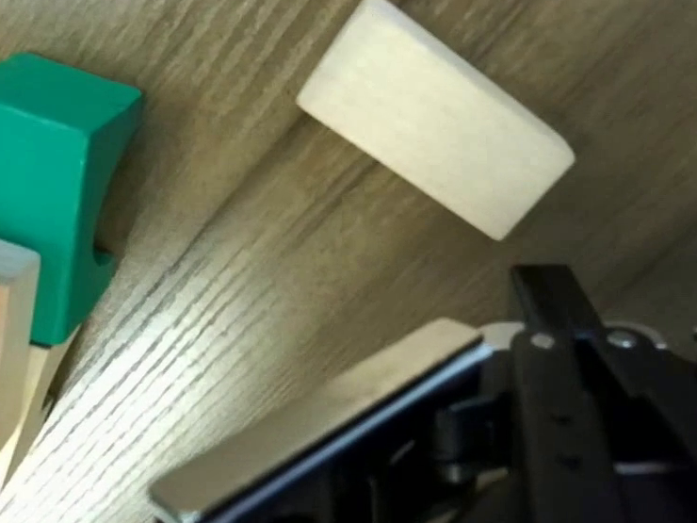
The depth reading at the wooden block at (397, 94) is 15 centimetres.
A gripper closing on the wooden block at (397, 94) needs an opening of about 3 centimetres.
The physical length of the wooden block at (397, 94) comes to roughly 6 centimetres.
